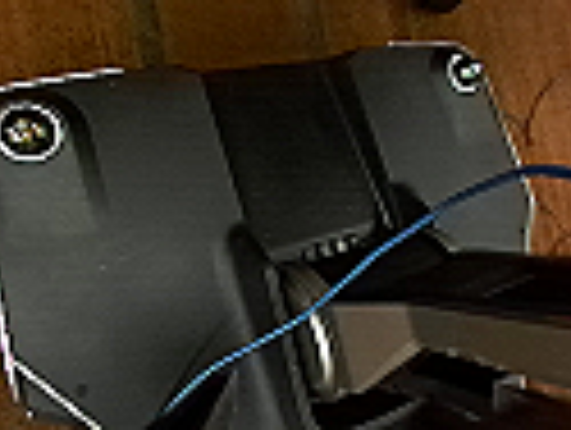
Give me the range from the camera to the spot at column 395, row 208. Reply in plain English.
The depth is 0.504 m.

Compared with the spot at column 29, row 29, is the spot at column 61, row 221 farther from the camera? (Y/N)
N.

The spot at column 326, row 391: less than 0.2 m from camera? (Y/N)
N.

Tell me the distance from the viewpoint to the spot at column 404, row 244. Reply in plain English.
Looks like 0.420 m.

